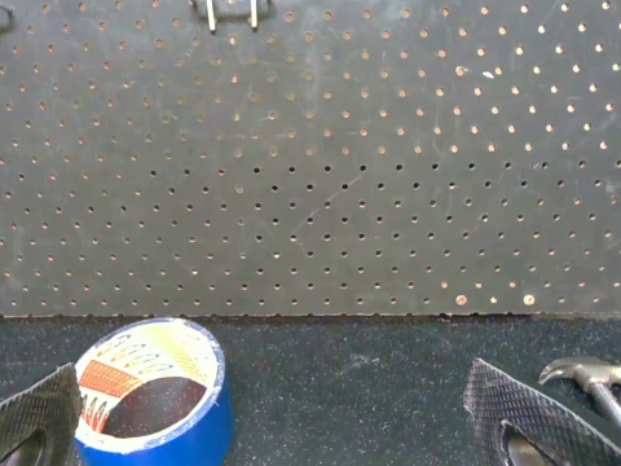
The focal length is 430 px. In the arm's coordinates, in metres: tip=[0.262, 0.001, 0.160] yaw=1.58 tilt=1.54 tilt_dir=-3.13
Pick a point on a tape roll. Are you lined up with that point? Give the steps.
Tape roll: at (153, 390)
Where the gripper would land if it went straight down: below the picture
Gap right in the picture ≈ -0.087 m
Gap up in the picture ≈ 0.118 m
Picture right, in the arm's axes = (cos(yaw), sin(yaw)) = (cos(1.58), sin(1.58)) = (-0.009, 1.000)
Picture up, in the arm's axes = (-sin(yaw), cos(yaw)) = (-1.000, -0.009)
Move = gap right * picture right + gap up * picture up = -0.087 * (-0.009, 1.000) + 0.118 * (-1.000, -0.009) = (-0.117, -0.088) m
New position = tip + move = (0.262, 0.001) + (-0.117, -0.088) = (0.145, -0.087) m
Length of the move = sqrt((-0.117)^2 + (-0.088)^2) = 0.146 m
Lined up (within 0.02 m)? 0.146 >= 0.02, so no
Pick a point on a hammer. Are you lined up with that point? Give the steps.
Hammer: at (599, 379)
Where the gripper would land if it went straight down: below the picture
Gap right in the picture ≈ 0.193 m
Gap up in the picture ≈ 0.114 m
Picture right, in the arm's axes = (cos(yaw), sin(yaw)) = (cos(1.58), sin(1.58)) = (-0.009, 1.000)
Picture up, in the arm's axes = (-sin(yaw), cos(yaw)) = (-1.000, -0.009)
Move = gap right * picture right + gap up * picture up = 0.193 * (-0.009, 1.000) + 0.114 * (-1.000, -0.009) = (-0.116, 0.192) m
New position = tip + move = (0.262, 0.001) + (-0.116, 0.192) = (0.146, 0.193) m
Length of the move = sqrt((-0.116)^2 + 0.192^2) = 0.224 m
Lined up (within 0.02 m)? 0.224 >= 0.02, so no
